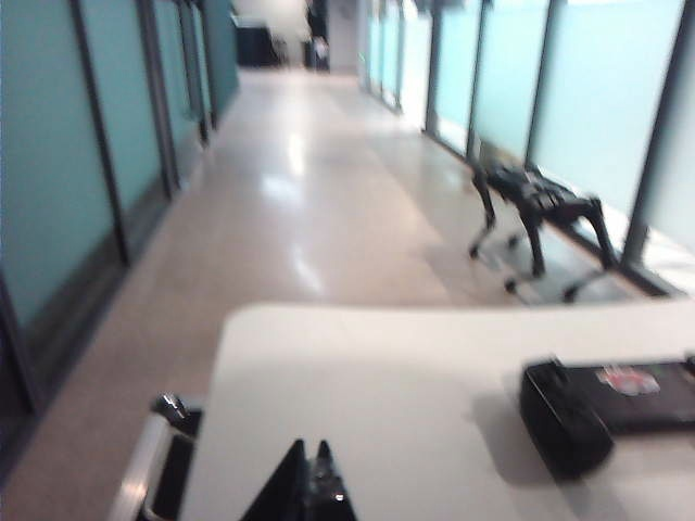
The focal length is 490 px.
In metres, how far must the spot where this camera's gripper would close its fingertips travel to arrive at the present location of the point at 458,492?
0.31

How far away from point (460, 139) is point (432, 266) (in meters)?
2.36

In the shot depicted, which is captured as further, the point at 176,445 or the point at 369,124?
the point at 369,124

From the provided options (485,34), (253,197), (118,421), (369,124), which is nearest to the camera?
(118,421)

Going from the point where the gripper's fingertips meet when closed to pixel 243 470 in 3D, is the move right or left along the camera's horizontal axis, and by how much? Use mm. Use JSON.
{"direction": "left", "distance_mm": 76}

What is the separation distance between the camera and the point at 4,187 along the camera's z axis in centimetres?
126.2

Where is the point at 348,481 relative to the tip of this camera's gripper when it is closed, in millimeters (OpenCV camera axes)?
(3, 127, 276)

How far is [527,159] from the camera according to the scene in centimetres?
319.5

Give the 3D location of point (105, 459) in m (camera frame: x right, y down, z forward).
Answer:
(-0.627, 0.495, 1.237)

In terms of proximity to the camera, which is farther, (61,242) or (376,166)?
(376,166)

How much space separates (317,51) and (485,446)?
23.073 feet

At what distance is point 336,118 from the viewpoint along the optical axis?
5689 millimetres

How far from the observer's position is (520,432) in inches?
16.66

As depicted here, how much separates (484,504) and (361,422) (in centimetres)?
11.8

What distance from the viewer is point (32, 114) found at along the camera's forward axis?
1410mm

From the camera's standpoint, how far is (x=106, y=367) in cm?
157.7

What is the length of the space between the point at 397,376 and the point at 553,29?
2938mm

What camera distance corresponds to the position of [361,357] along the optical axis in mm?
512

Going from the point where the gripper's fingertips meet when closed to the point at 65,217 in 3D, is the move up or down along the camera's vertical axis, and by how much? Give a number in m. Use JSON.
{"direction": "up", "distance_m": 0.181}

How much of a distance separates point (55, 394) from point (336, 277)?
44.81 inches

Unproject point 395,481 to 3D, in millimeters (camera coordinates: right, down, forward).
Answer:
(29, 165, 372)

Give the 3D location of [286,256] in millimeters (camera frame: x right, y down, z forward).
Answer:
(-344, -25, 2394)

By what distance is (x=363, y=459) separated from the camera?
39.0 cm

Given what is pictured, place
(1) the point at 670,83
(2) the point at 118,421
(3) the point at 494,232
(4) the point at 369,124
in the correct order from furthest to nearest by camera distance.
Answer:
(4) the point at 369,124 > (3) the point at 494,232 > (1) the point at 670,83 > (2) the point at 118,421

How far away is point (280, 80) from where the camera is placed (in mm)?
7167

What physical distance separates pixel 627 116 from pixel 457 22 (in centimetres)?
241.7

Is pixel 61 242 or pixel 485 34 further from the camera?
pixel 485 34
